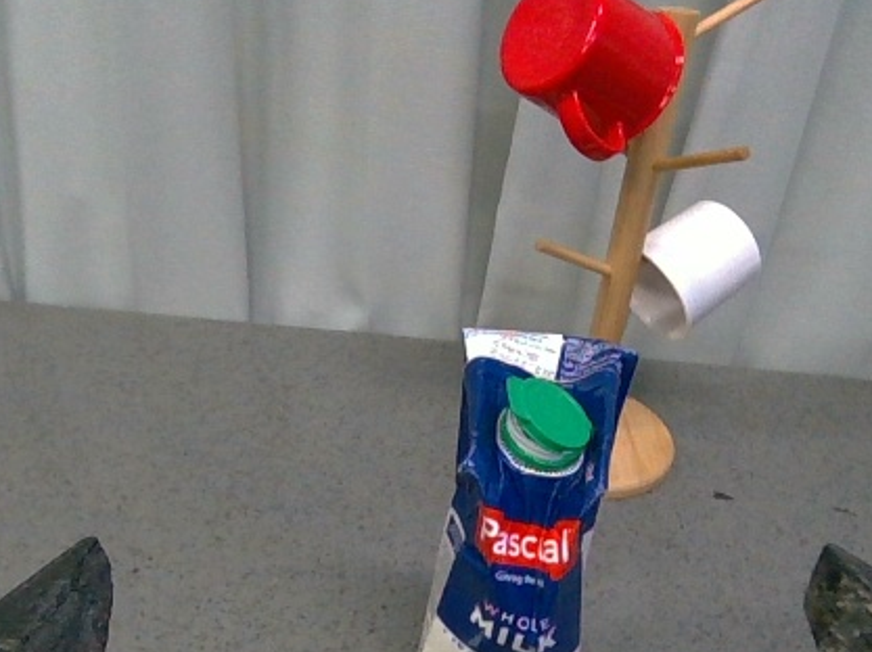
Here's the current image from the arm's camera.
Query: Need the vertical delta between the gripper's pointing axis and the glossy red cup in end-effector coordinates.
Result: 1.7 centimetres up.
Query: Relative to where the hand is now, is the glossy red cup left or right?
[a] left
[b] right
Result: [b] right
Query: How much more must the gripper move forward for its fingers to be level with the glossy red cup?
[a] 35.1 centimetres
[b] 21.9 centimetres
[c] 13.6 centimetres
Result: [a] 35.1 centimetres
